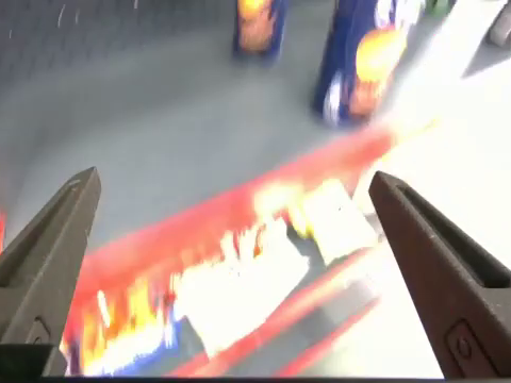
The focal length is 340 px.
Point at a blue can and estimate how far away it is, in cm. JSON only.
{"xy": [372, 25], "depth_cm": 29.8}
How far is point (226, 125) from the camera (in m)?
0.342
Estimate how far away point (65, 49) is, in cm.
43.4
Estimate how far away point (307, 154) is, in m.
0.324
